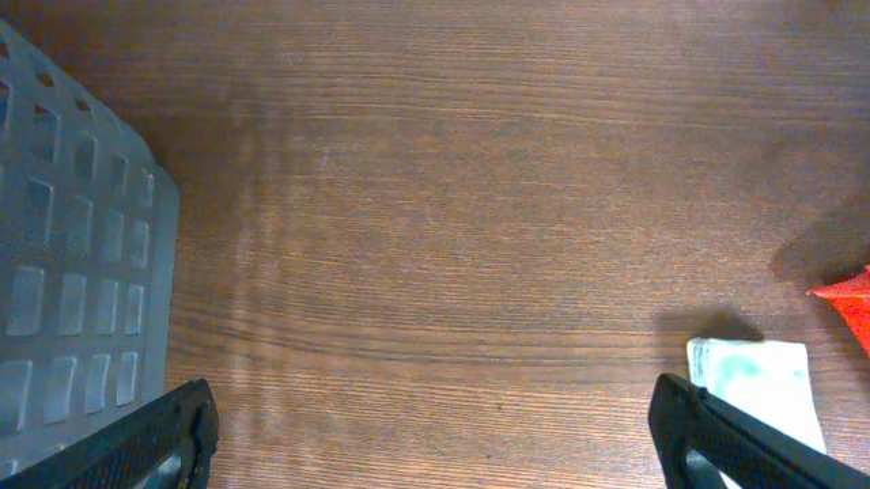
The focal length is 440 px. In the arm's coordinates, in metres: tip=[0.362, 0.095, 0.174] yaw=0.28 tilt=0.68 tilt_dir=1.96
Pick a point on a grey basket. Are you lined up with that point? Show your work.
Grey basket: at (89, 196)
Spot straight below the gripper: (461, 364)
Error right in the image ≈ -0.181 m
Error up in the image ≈ 0.081 m
Image right, in the arm's axes = (cos(yaw), sin(yaw)) = (cos(0.28), sin(0.28)) = (0.961, 0.276)
Image up, in the arm's axes = (-sin(yaw), cos(yaw)) = (-0.276, 0.961)
Move = error right · image right + error up · image up = -0.181 · (0.961, 0.276) + 0.081 · (-0.276, 0.961) = (-0.196, 0.028) m
Goal = tip + move = (0.362, 0.095) + (-0.196, 0.028) = (0.166, 0.123) m
Distance to move = √((-0.196)² + 0.028²) = 0.198 m
Lined up (within 0.02 m)? 0.198 ≥ 0.02, so no
